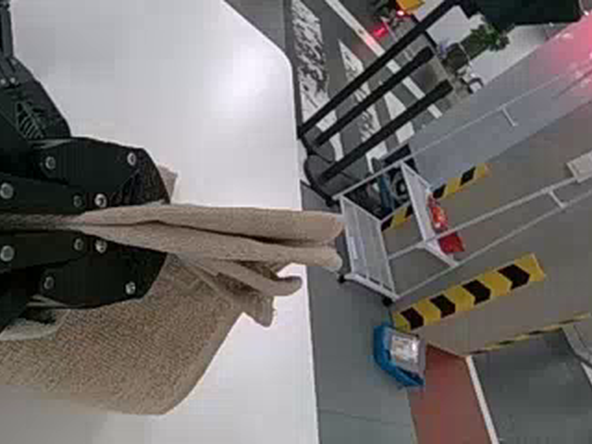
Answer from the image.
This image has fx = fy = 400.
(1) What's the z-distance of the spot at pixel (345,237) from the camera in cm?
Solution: Around 220 centimetres.
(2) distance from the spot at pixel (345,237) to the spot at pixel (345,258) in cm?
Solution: Around 12 centimetres.
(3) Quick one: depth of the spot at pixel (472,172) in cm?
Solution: Around 220 centimetres.
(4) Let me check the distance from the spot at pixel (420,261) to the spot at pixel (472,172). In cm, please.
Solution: Around 58 centimetres.
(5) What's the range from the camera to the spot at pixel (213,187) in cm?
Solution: Around 46 centimetres.
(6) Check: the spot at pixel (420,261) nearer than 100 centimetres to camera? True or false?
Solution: False.
